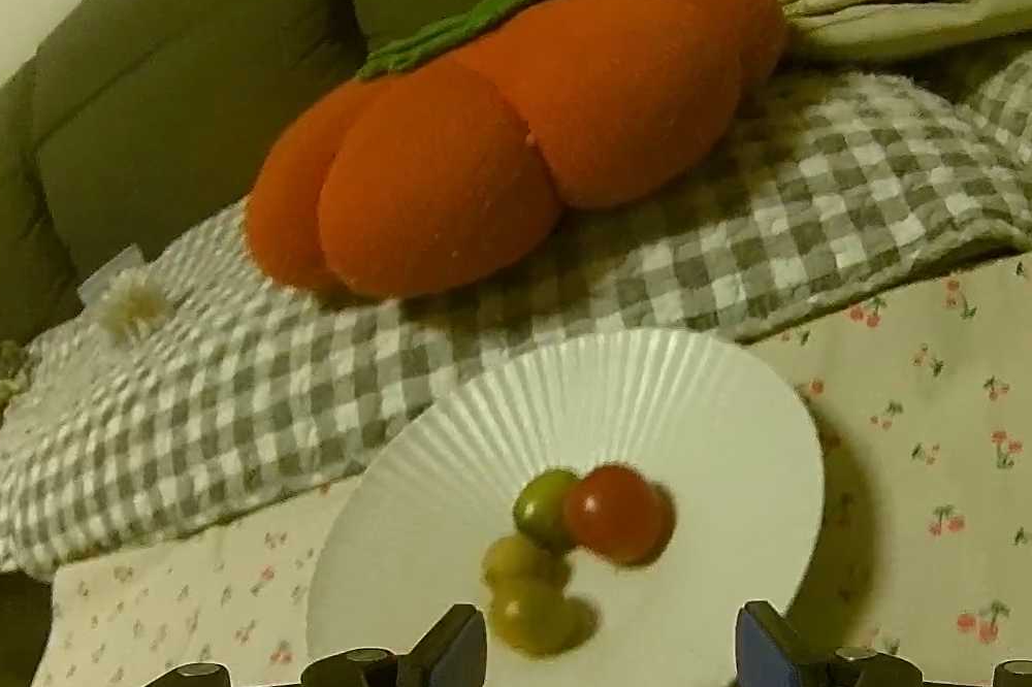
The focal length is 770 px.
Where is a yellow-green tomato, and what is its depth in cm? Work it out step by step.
Pixel: (539, 512)
Opposite edges: (540, 545), (548, 469)
Size in pixels = √((548 − 540)² + (545 − 469)²) = 76 px
True size ≈ 3.1 cm
Distance from the camera = focal length × true size / size in pixels = 770 × 3.1 / 76 = 31.4 cm
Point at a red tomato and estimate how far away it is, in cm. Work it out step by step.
Pixel: (613, 512)
Opposite edges: (572, 489), (665, 538)
Size in pixels = √((665 − 572)² + (538 − 489)²) = 105 px
True size ≈ 3.9 cm
Distance from the camera = focal length × true size / size in pixels = 770 × 3.9 / 105 = 28.6 cm
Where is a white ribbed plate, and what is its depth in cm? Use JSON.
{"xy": [688, 409], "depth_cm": 31.0}
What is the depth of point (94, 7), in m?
0.801
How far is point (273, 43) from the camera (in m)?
0.759
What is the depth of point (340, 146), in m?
0.382
